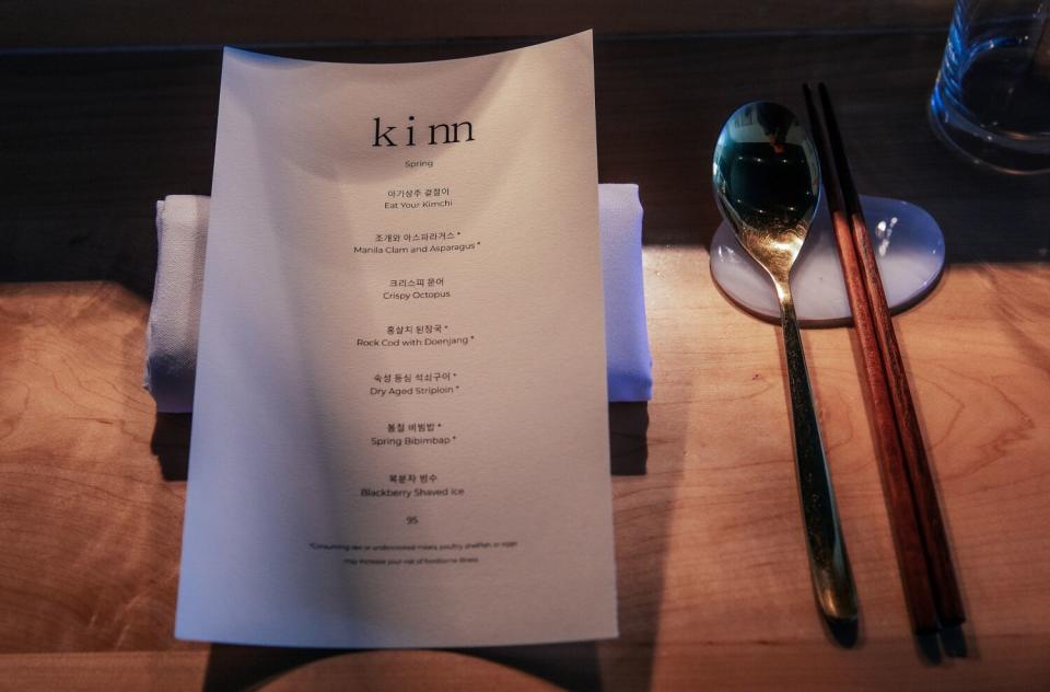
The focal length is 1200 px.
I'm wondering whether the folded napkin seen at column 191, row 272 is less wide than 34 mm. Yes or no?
No.
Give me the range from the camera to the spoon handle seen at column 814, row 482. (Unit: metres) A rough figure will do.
0.42 m.
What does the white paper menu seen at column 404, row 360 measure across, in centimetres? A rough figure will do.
14 cm.
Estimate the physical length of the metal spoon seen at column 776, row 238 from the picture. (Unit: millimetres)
204 mm.
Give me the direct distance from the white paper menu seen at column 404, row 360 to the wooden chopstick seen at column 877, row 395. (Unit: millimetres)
170 mm.
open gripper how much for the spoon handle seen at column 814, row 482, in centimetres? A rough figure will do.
1 cm.
